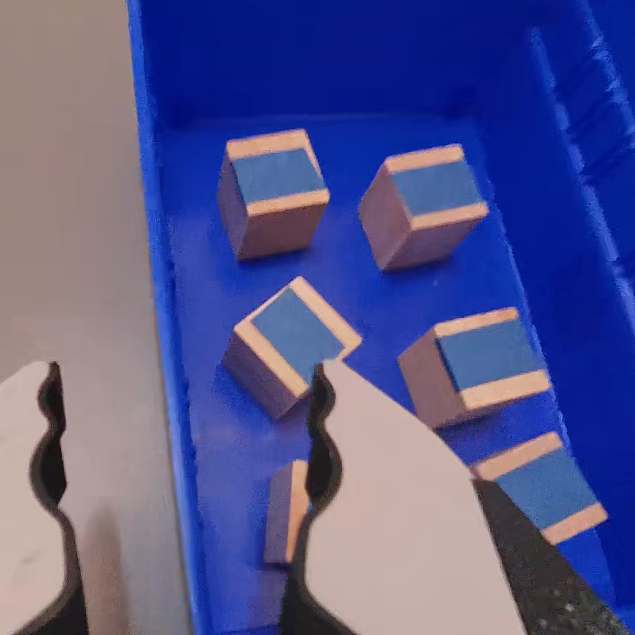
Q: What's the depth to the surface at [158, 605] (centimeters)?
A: It's about 21.1 cm away.
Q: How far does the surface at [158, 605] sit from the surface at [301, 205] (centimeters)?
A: That's roughly 18.6 cm.
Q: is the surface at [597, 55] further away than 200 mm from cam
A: yes
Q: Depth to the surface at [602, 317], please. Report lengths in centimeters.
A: Looks like 28.7 cm.
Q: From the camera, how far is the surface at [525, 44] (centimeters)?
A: It's 33.7 cm away.
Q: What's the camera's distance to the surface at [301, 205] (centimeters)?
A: Depth: 26.9 cm.
